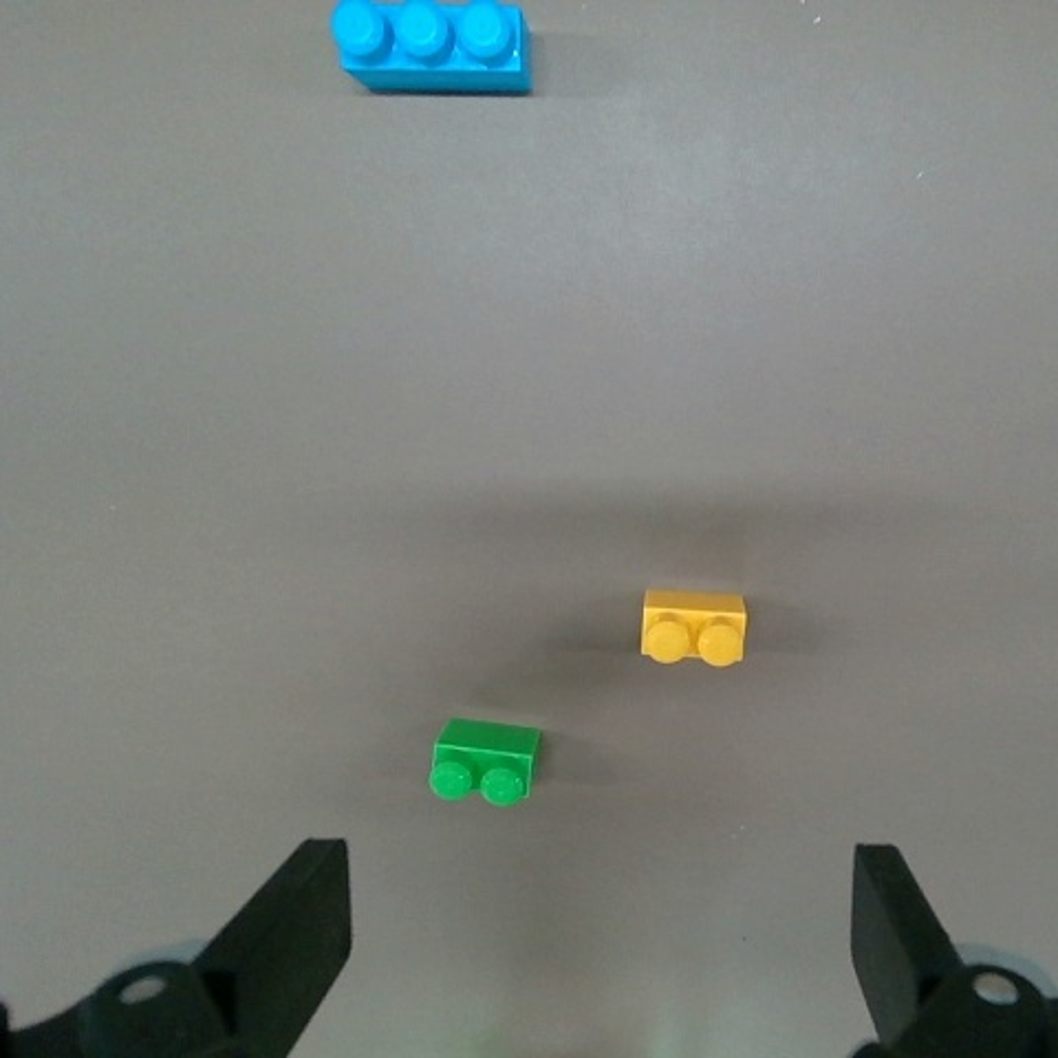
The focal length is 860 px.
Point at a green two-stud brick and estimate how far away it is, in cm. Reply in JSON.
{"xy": [479, 754], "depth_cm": 53.8}
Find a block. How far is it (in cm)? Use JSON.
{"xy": [419, 45], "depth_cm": 43.1}
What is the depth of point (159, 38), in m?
0.47
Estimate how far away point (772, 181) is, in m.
0.49
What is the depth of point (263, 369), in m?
0.52
